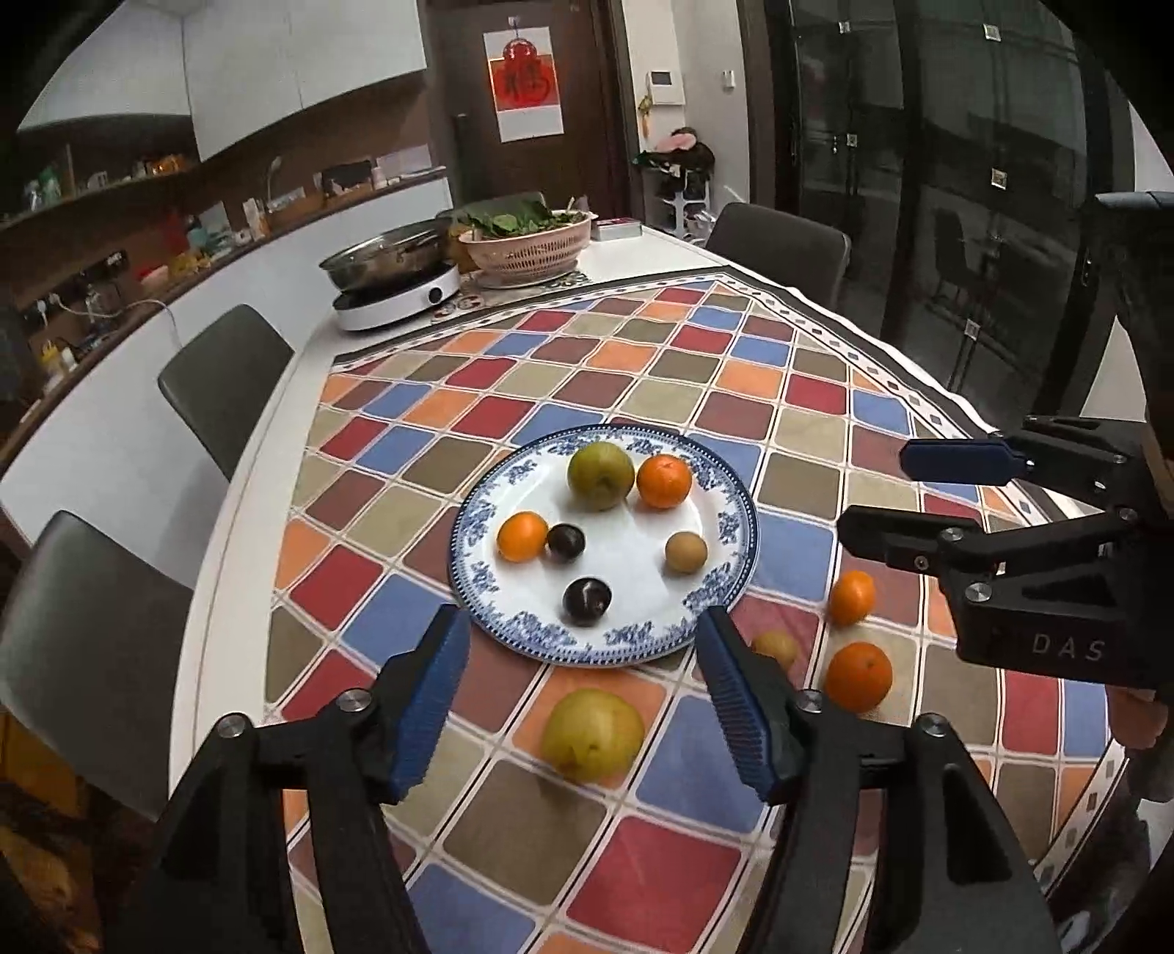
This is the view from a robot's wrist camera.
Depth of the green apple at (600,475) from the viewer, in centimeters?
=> 31.0 centimeters
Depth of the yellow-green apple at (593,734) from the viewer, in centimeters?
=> 18.0 centimeters
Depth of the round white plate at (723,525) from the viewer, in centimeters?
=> 29.9 centimeters
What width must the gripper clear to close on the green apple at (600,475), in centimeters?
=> 4.7 centimeters
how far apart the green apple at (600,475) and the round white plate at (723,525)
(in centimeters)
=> 9.2 centimeters
